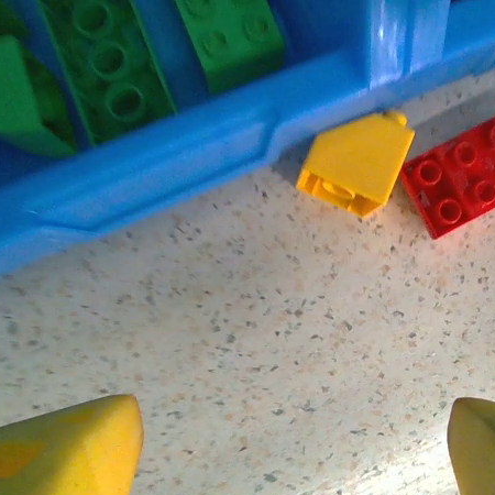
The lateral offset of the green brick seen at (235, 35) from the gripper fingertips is 2.2cm to the left.
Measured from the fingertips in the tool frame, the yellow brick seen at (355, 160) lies 2.1cm to the right, 3.7cm up and 8.1cm forward.
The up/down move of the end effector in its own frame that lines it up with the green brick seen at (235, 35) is 7.6cm up.
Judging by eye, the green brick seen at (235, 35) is 15.5cm from the camera.
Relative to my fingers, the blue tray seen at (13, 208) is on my left.
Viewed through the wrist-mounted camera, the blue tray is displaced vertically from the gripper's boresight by 3.4cm up.
